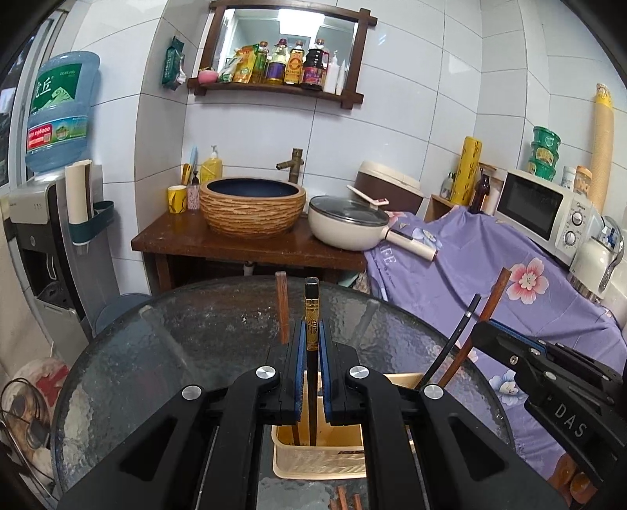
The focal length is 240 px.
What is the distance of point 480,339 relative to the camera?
0.12 m

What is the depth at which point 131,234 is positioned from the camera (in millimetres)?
678

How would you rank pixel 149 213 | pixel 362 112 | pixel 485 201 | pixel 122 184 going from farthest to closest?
1. pixel 362 112
2. pixel 485 201
3. pixel 149 213
4. pixel 122 184

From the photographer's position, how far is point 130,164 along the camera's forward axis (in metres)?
0.56

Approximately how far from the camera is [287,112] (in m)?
0.91

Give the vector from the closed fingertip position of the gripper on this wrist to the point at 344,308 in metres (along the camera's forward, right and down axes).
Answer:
(0.401, 0.071, 0.066)

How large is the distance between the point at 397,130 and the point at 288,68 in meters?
0.59

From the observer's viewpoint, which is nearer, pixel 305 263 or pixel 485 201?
pixel 305 263

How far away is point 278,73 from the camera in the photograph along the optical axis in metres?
0.74

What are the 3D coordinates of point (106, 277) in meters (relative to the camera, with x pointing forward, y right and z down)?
(0.675, -0.804, 0.055)

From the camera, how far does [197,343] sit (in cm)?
36.8

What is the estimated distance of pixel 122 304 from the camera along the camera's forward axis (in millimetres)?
701

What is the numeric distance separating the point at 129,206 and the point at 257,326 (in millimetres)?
641

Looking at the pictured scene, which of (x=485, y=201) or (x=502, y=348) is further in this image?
(x=485, y=201)

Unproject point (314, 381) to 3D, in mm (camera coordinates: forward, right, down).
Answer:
(114, 0, 61)

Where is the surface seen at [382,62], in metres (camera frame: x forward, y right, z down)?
(0.805, 0.326, -0.946)

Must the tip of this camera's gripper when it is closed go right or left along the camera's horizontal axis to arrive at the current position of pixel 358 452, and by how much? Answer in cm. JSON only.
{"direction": "right", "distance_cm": 3.4}

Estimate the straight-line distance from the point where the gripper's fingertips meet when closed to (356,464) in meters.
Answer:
0.16

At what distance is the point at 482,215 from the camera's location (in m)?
0.82

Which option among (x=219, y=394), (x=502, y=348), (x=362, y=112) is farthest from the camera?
(x=362, y=112)

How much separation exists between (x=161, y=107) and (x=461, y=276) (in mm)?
1235

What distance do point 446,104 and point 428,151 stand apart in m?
0.31

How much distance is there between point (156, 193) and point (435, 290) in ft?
3.53

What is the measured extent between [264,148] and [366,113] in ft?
1.64

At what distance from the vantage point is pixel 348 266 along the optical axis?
2.507 feet

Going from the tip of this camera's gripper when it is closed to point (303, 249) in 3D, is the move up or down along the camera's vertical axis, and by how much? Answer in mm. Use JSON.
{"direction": "up", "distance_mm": 80}

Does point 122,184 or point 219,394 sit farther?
point 122,184
